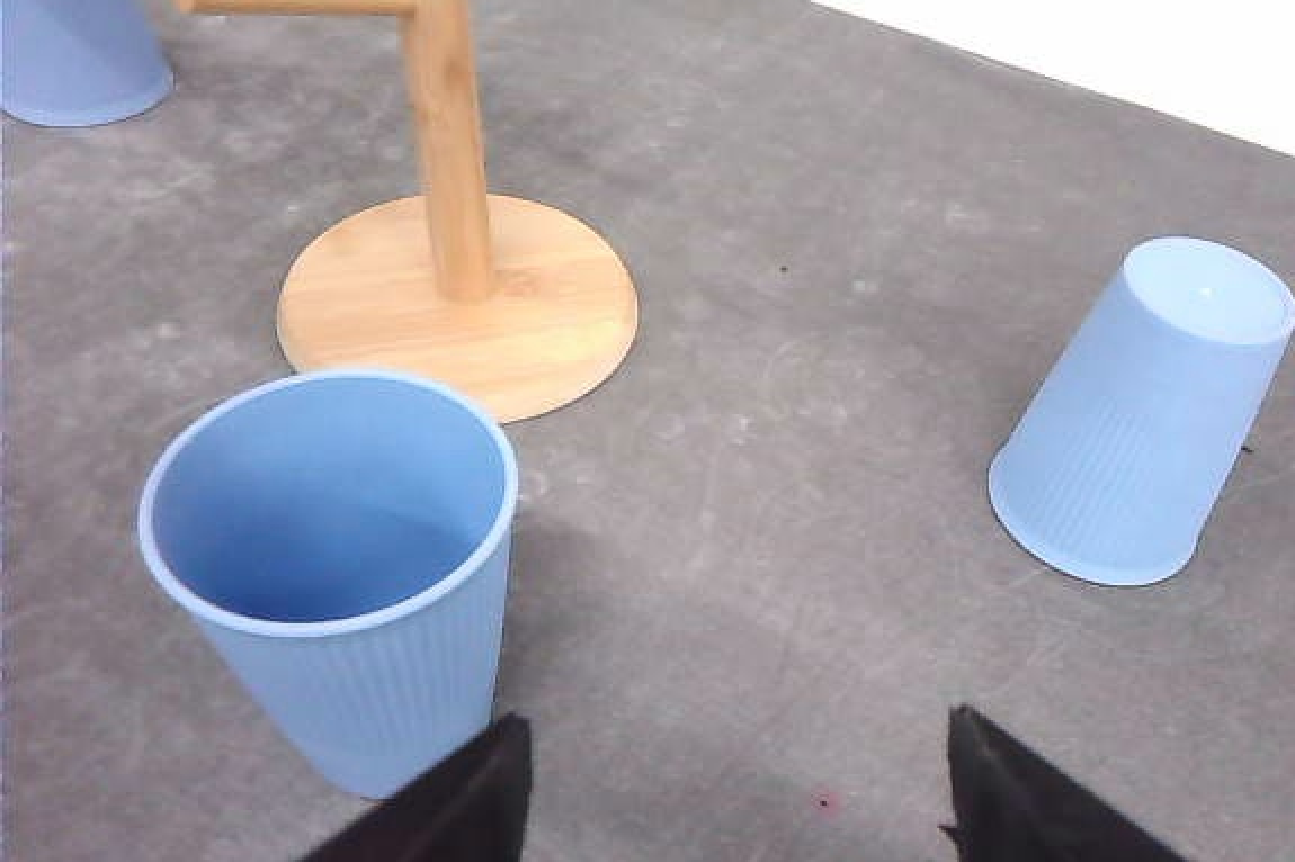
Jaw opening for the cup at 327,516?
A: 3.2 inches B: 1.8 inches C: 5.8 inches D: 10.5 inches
A: 3.2 inches
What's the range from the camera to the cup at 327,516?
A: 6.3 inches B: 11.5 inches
B: 11.5 inches
